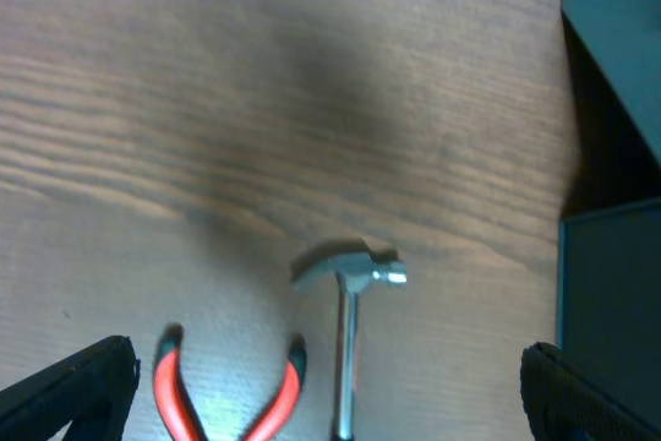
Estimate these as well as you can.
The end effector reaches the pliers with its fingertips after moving 8.1 cm to the left, 10.6 cm down and 7.3 cm forward.
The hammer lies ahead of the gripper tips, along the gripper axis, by 12.8 cm.
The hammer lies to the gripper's right.
